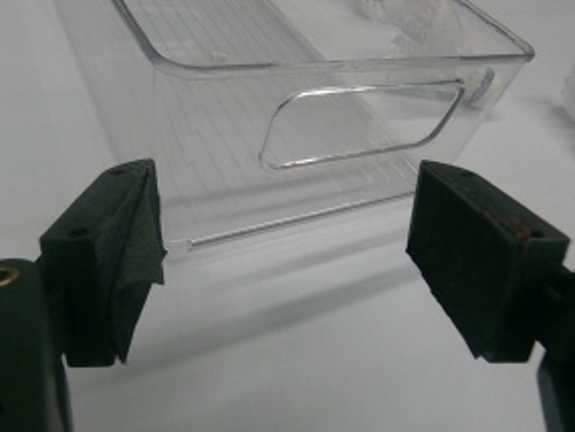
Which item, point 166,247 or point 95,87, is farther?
point 95,87

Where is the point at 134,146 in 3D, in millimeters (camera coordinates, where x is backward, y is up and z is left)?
(-197, 32, 70)

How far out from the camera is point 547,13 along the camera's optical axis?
538 mm

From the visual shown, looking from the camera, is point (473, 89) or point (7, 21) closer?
point (473, 89)

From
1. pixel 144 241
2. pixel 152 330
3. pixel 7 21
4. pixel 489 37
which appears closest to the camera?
pixel 144 241

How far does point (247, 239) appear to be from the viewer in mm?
180

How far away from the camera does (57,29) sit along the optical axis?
24.3 centimetres

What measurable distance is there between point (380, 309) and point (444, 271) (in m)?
0.080

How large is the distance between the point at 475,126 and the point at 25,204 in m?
0.193

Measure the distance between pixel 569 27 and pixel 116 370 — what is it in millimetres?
602

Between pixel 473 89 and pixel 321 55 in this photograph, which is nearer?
pixel 473 89

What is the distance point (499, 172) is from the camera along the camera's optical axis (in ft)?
0.867

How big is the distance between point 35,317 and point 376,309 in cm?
13.7

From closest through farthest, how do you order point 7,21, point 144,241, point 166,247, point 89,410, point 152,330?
1. point 144,241
2. point 89,410
3. point 152,330
4. point 166,247
5. point 7,21

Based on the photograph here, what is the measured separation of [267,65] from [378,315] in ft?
0.344

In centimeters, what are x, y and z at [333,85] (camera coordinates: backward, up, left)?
(-13.7, 4.0, -1.4)

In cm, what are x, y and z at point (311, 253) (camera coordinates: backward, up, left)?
(-18.5, -1.6, -1.0)

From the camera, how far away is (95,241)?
7.0cm

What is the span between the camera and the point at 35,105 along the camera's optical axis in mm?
199

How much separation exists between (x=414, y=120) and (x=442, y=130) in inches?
3.44

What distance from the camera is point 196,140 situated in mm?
134

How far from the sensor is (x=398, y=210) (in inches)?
8.55

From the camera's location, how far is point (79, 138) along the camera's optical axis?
0.191 meters
